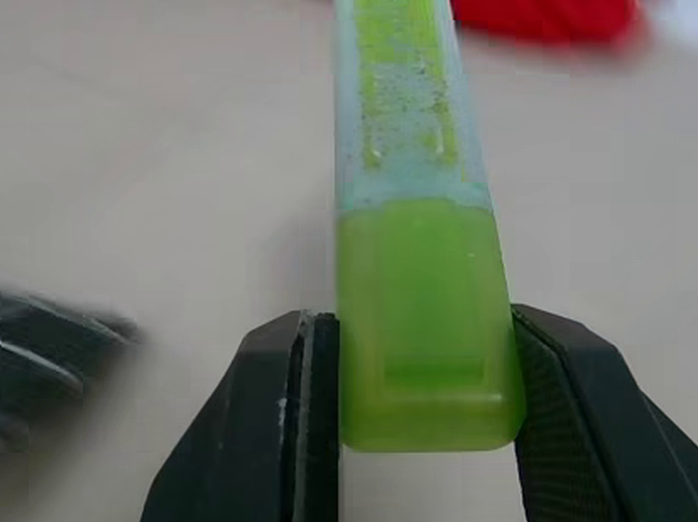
[request] Ranking the spot at column 367, row 233 and the spot at column 279, row 411 by distance from the camera, which comes out farther?
[reply] The spot at column 367, row 233.
[request] What distance is the spot at column 443, row 46 from the camera at?
[reply] 12.7 cm.
[request] Say which is nearer to the lens: the spot at column 570, row 350 or the spot at column 413, row 81.
[reply] The spot at column 570, row 350.
[request] So is the spot at column 350, row 353 further from the camera than 13 cm, would you say?
[reply] No.
[request] Give the depth of the spot at column 455, row 306 relative to the camera.
[reply] 8.9 cm.
